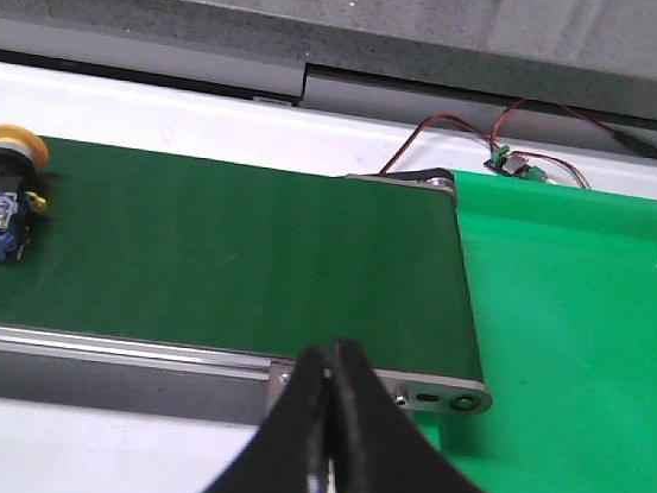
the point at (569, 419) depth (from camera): 365 millimeters
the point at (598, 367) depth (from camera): 396 millimeters
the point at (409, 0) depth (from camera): 557 millimeters
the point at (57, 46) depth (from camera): 530 millimeters
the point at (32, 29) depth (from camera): 517 millimeters
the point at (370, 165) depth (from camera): 516 millimeters
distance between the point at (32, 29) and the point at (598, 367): 534 millimeters
